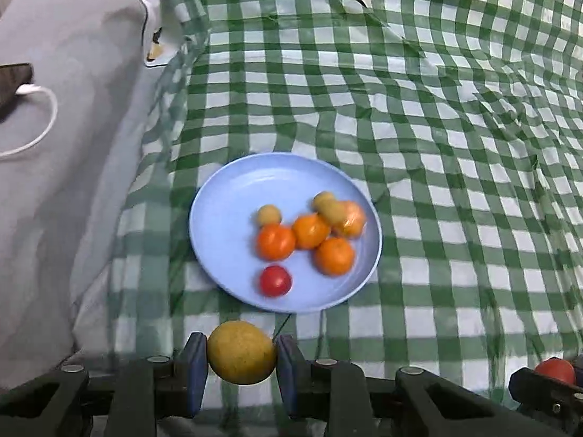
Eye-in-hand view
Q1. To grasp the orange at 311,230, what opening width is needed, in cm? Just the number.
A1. 3.7

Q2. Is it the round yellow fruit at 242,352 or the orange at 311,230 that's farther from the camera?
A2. orange

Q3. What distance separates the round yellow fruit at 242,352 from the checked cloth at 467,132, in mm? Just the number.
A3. 561

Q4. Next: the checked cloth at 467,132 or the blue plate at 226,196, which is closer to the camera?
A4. blue plate

